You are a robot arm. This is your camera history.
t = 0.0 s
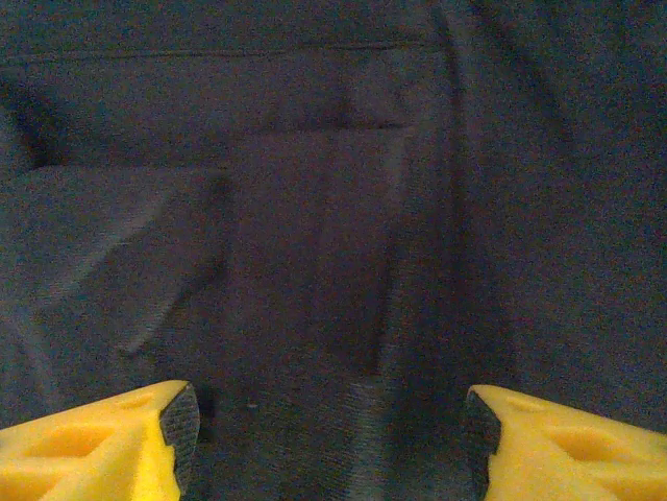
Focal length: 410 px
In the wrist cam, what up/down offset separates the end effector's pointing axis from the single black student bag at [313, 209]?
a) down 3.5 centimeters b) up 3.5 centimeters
b) up 3.5 centimeters
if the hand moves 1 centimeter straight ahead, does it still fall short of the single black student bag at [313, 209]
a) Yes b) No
a) Yes
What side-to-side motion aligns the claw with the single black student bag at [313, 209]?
Left 0.5 centimeters
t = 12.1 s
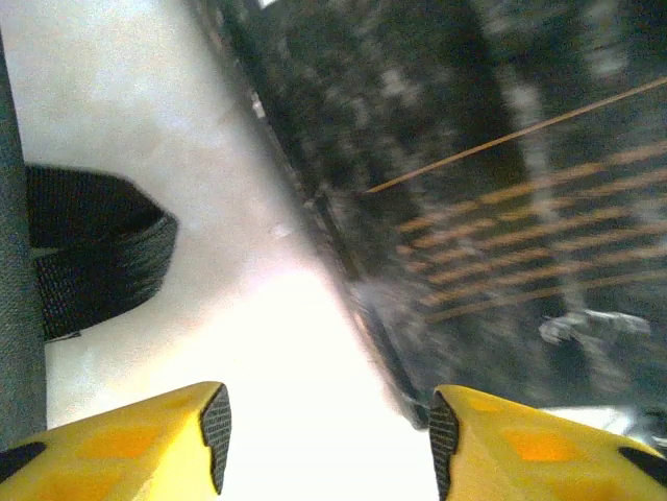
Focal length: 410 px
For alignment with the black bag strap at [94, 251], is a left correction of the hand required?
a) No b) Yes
b) Yes
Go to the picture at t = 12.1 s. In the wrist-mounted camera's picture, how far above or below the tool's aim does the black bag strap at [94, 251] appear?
Up 1.8 centimeters
